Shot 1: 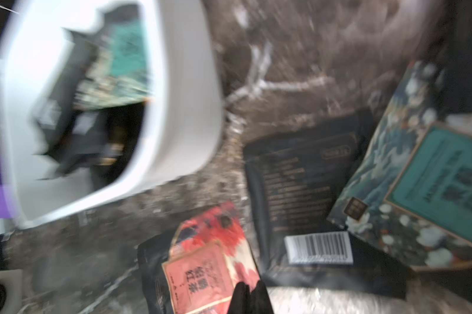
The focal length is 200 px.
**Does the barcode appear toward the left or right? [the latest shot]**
right

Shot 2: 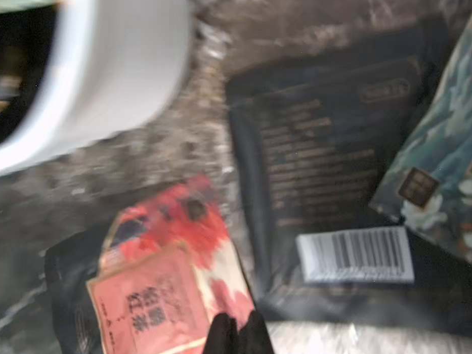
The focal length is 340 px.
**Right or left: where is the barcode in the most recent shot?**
right

